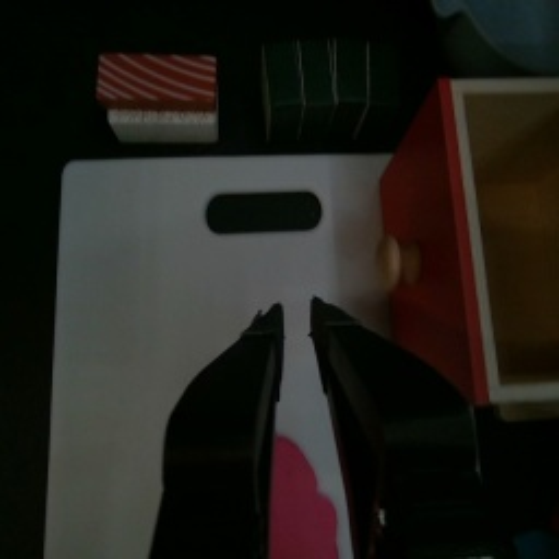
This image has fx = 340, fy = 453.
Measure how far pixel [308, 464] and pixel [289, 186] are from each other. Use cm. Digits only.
15.3
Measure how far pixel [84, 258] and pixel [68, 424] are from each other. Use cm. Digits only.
8.6
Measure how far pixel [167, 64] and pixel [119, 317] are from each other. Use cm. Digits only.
13.8
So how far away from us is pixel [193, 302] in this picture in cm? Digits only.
24.6
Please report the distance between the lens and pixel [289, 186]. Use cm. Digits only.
26.4
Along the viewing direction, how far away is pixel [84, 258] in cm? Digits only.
24.6
